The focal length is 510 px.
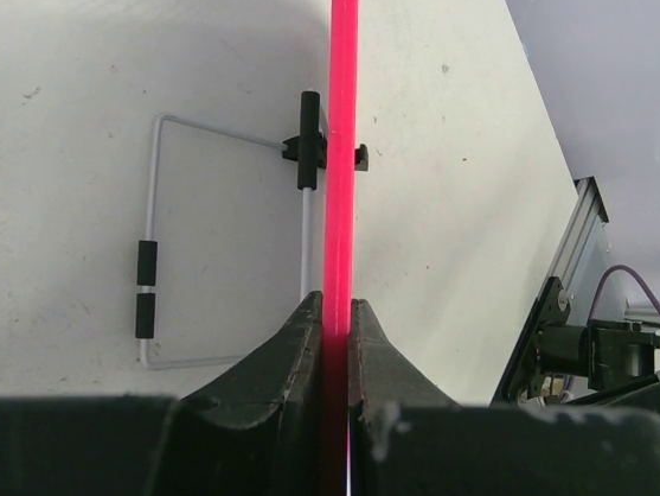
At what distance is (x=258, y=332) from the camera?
366mm

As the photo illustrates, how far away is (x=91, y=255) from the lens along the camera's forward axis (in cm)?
29.1

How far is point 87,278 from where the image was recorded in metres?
0.289

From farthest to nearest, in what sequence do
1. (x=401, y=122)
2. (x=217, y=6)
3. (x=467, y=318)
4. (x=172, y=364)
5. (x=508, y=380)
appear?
1. (x=508, y=380)
2. (x=467, y=318)
3. (x=401, y=122)
4. (x=217, y=6)
5. (x=172, y=364)

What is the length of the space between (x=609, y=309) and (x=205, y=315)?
757mm

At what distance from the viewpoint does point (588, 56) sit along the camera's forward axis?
2.189 feet

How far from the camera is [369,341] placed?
10.6 cm

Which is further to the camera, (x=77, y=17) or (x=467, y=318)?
(x=467, y=318)

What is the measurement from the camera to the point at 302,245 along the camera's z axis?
0.395 m

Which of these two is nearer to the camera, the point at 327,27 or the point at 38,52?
the point at 38,52

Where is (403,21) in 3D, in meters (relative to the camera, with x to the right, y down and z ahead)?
(0.071, -0.216, 0.486)

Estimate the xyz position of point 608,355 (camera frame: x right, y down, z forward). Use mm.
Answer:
(311, 120, 552)

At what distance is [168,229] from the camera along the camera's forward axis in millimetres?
322

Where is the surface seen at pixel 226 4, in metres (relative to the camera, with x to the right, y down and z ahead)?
(-0.070, -0.167, 0.355)

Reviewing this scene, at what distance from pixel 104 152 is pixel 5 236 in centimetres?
6.9

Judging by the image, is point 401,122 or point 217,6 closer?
point 217,6

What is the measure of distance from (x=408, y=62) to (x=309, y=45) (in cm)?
12.6

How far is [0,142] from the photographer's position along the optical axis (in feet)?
0.863

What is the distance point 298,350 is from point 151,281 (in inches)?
9.12

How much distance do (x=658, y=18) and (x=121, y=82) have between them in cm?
61.7

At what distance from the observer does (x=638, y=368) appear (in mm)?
527

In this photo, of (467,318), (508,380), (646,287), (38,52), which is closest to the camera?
(38,52)
